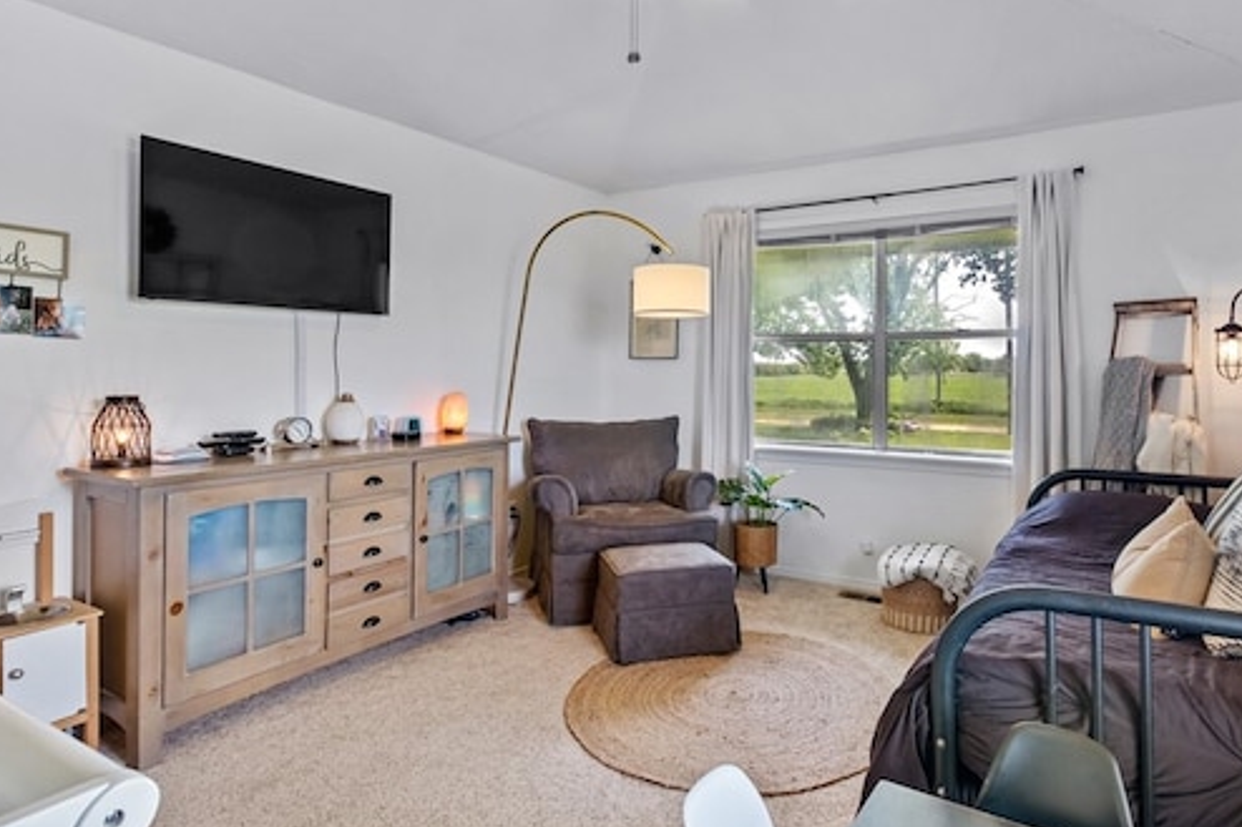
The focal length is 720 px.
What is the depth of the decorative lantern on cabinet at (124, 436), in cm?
257.0
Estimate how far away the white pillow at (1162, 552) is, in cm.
168.0
